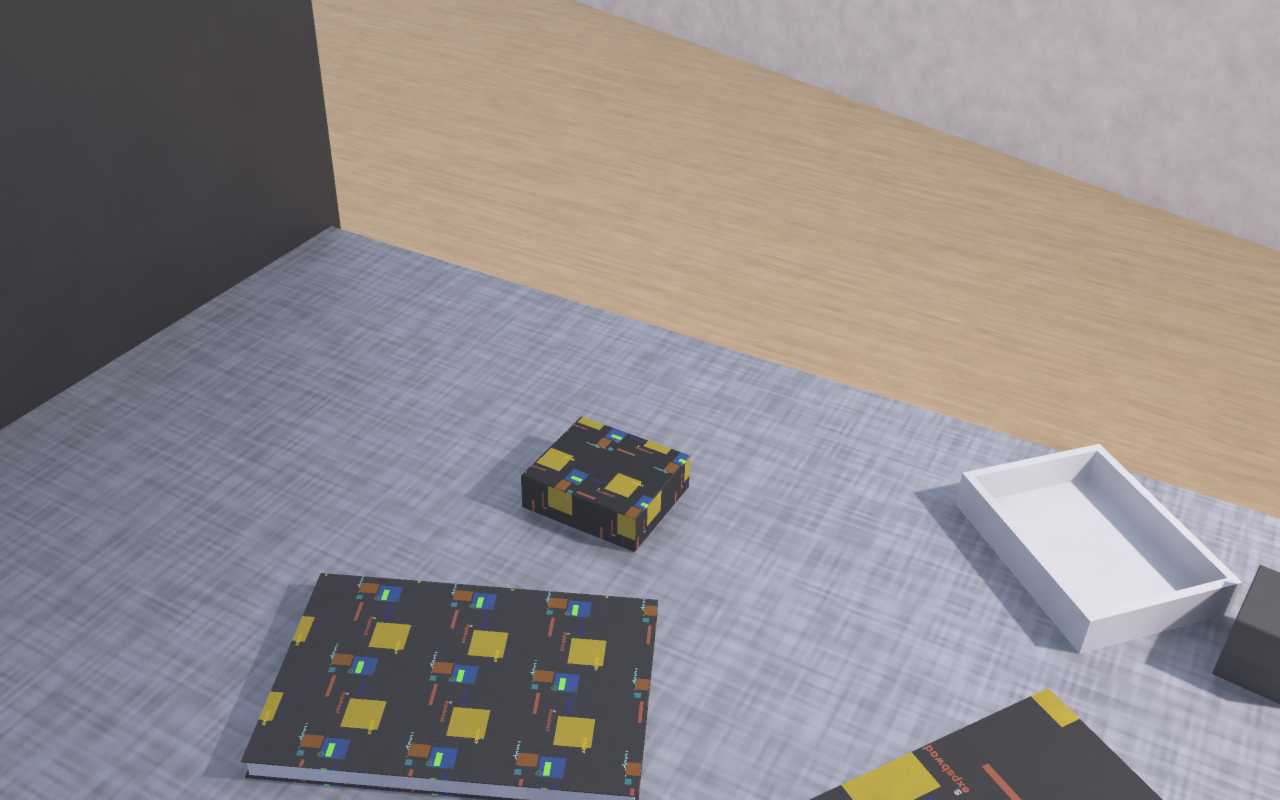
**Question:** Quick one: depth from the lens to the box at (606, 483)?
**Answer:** 77.8 cm

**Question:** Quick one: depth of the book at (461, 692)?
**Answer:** 65.7 cm

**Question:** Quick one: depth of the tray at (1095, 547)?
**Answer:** 77.9 cm

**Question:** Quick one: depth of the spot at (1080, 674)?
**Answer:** 69.6 cm

